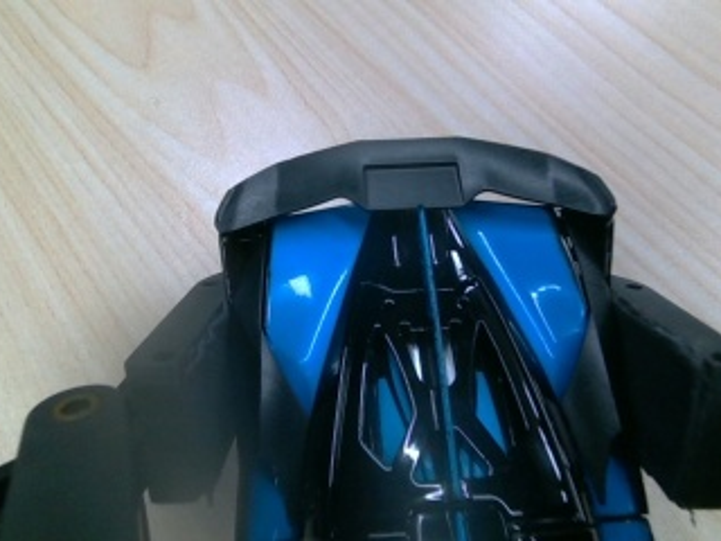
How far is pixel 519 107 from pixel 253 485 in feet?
0.40

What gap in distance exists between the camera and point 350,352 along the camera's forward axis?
0.07 m

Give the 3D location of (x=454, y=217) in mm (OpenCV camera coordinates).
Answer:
(15, -8, 76)

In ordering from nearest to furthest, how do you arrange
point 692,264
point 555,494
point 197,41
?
point 555,494 < point 692,264 < point 197,41

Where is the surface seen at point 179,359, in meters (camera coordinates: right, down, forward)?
(-0.024, 0.012, 0.067)

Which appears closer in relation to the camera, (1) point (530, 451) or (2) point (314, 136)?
(1) point (530, 451)

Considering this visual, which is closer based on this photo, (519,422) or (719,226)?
(519,422)

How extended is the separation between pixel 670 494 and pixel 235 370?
0.218 ft

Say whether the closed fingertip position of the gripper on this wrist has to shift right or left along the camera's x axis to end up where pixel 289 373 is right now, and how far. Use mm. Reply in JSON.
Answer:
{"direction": "left", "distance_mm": 22}

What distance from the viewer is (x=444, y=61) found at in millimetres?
146

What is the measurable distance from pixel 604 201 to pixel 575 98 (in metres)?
0.08

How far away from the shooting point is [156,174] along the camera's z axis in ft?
0.42

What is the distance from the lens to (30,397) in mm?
104

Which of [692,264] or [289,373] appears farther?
[692,264]

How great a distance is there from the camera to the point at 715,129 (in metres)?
0.14

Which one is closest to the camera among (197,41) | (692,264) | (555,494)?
(555,494)

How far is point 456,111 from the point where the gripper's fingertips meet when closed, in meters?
0.06

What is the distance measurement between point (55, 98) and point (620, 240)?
15.8 centimetres

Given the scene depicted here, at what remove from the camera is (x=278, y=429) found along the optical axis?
0.07m

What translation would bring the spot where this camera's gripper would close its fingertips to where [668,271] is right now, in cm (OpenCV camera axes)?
(6.4, -0.6, 0.5)

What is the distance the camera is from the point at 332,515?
6.8 cm

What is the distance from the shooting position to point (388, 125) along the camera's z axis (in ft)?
0.45

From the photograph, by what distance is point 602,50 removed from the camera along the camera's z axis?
14.9 cm

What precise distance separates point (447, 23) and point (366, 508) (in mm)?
143

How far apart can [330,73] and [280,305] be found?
94mm

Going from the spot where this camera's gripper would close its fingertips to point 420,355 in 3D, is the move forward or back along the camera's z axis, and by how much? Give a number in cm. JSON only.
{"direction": "back", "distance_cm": 4.0}

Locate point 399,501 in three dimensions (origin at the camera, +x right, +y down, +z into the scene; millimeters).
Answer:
(5, 32, 68)
